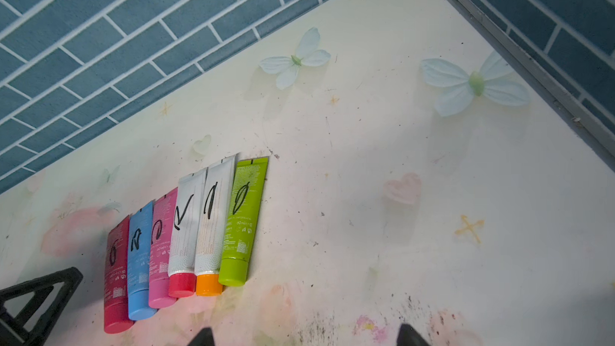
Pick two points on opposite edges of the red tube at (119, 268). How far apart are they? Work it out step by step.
Real size: about 13.9 cm
Endpoints: (119, 223), (119, 332)
Apparent size = 332 - 223 = 109 px
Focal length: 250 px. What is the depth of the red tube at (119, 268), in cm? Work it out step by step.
Distance from the camera = focal length * real size / apparent size = 250 * 13.9 / 109 = 31.9 cm
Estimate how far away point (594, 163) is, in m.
0.222
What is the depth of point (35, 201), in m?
0.539
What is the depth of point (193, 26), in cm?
43.5
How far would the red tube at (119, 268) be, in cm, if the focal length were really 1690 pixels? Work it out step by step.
Distance from the camera = focal length * real size / apparent size = 1690 * 13.9 / 109 = 215.5 cm
